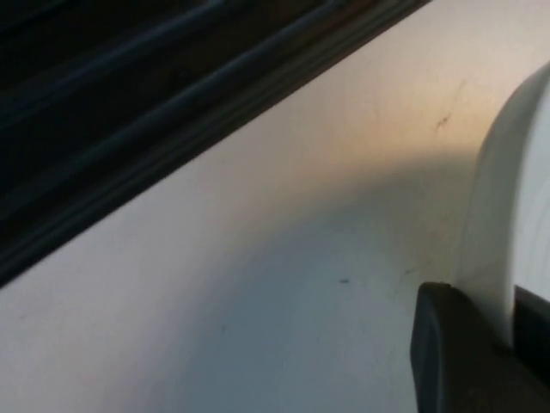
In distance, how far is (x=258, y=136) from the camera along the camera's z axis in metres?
0.169

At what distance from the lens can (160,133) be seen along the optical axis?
0.158 meters

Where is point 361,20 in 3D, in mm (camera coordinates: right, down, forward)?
(33, -69, 188)

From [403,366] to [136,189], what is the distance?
9.8cm

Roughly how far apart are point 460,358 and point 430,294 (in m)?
0.027

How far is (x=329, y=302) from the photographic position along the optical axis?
0.162 metres

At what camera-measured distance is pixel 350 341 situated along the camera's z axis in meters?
0.161

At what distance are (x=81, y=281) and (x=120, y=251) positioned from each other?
13mm

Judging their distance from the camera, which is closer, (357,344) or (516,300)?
(516,300)

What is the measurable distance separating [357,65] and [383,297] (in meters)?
0.083

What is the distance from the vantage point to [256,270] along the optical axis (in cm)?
15.7

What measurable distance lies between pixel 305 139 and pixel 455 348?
0.099m

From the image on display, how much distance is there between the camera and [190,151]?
16.0 centimetres

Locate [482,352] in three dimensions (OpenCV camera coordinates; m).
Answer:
(0.036, 0.023, 0.088)

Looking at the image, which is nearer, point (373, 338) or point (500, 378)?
point (500, 378)

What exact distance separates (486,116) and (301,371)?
0.119 metres

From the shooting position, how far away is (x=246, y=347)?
0.151 meters

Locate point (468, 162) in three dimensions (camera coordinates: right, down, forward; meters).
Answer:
(0.072, -0.019, 0.191)

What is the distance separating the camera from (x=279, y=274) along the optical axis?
159 millimetres

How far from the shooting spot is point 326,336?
0.159 m
